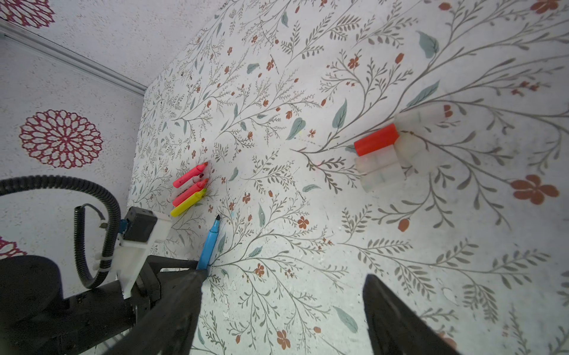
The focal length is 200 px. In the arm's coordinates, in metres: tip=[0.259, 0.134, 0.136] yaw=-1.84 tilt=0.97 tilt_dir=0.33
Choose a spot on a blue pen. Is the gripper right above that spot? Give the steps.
Blue pen: at (209, 243)
Spot straight below the gripper: (364, 259)
Offset right in the picture ≈ -0.237 m
Offset up in the picture ≈ 0.009 m
Picture right, in the arm's axes = (cos(yaw), sin(yaw)) = (cos(-1.84), sin(-1.84)) = (-0.266, -0.964)
Picture up, in the arm's axes = (-sin(yaw), cos(yaw)) = (0.964, -0.266)
Move = offset right · picture right + offset up · picture up = -0.237 · (-0.266, -0.964) + 0.009 · (0.964, -0.266) = (0.072, 0.226) m
Goal = tip + move = (0.259, 0.134) + (0.072, 0.226) = (0.331, 0.360) m
Distance to move = √(0.072² + 0.226²) = 0.237 m
Lined up (within 0.02 m)? 0.237 ≥ 0.02, so no
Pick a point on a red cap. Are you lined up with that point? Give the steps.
Red cap: at (375, 139)
Spot straight below the gripper: (364, 259)
Offset right in the picture ≈ 0.027 m
Offset up in the picture ≈ 0.102 m
Picture right, in the arm's axes = (cos(yaw), sin(yaw)) = (cos(-1.84), sin(-1.84)) = (-0.266, -0.964)
Picture up, in the arm's axes = (-sin(yaw), cos(yaw)) = (0.964, -0.266)
Move = offset right · picture right + offset up · picture up = 0.027 · (-0.266, -0.964) + 0.102 · (0.964, -0.266) = (0.091, -0.053) m
Goal = tip + move = (0.259, 0.134) + (0.091, -0.053) = (0.350, 0.081) m
Distance to move = √(0.091² + (-0.053)²) = 0.105 m
Lined up (within 0.02 m)? 0.105 ≥ 0.02, so no
